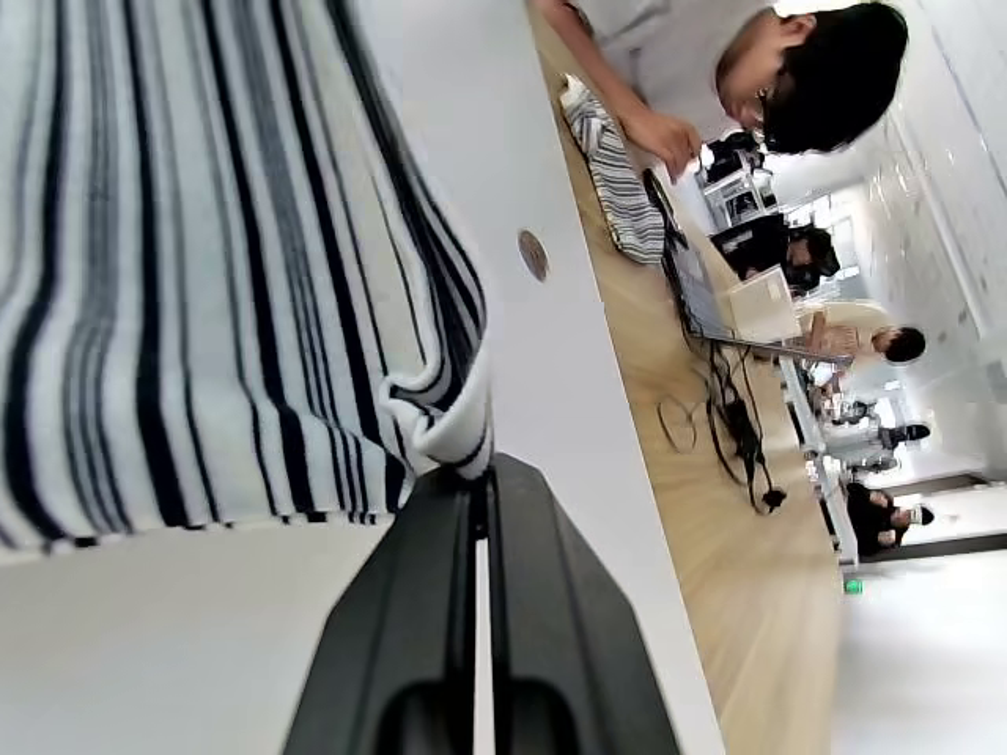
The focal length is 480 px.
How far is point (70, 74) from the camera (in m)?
0.148
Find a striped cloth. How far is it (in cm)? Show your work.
Pixel: (634, 219)
Edge pixels: (580, 81), (651, 262)
Size in pixels = √((651 − 580)² + (262 − 81)²) = 194 px
Actual size ≈ 24.5 cm
Depth = focal length × actual size / size in pixels = 480 × 24.5 / 194 = 60.6 cm
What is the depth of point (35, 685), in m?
0.114
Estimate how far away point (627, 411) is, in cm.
43.6
